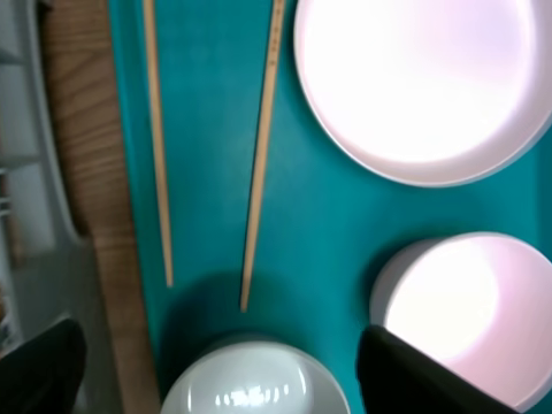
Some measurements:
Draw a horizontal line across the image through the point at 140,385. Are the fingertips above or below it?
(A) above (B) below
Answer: A
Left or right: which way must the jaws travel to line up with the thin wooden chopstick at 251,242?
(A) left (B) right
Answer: B
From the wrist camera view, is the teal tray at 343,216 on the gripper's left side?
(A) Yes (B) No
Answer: B
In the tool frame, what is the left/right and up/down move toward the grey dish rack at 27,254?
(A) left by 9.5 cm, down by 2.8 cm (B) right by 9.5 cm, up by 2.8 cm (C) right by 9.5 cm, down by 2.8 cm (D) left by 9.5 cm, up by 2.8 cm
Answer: A
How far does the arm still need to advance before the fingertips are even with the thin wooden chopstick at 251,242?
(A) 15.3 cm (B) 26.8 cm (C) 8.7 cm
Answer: A
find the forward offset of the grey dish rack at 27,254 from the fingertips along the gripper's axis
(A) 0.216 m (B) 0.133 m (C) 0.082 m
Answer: C
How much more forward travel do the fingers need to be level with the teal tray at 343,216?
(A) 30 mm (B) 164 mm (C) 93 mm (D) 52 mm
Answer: B
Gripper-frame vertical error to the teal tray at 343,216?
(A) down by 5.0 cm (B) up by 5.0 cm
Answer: A
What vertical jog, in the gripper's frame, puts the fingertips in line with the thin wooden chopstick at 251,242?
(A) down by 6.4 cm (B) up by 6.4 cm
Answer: A
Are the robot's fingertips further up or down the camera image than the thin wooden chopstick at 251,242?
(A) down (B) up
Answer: A
